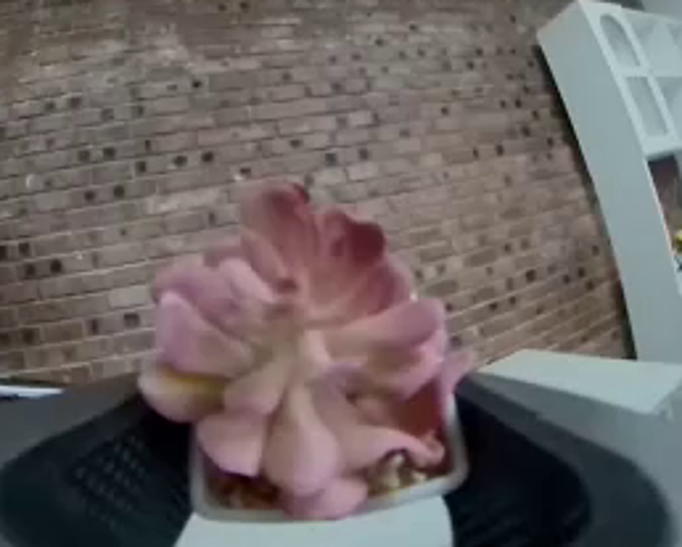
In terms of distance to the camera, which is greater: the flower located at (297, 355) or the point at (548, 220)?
point at (548, 220)
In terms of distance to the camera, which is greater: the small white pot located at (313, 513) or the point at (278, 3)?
point at (278, 3)
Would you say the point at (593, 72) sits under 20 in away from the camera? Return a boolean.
False
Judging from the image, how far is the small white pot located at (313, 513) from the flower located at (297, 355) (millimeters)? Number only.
32
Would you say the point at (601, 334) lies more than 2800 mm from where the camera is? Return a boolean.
False
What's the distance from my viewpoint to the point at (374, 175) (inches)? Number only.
48
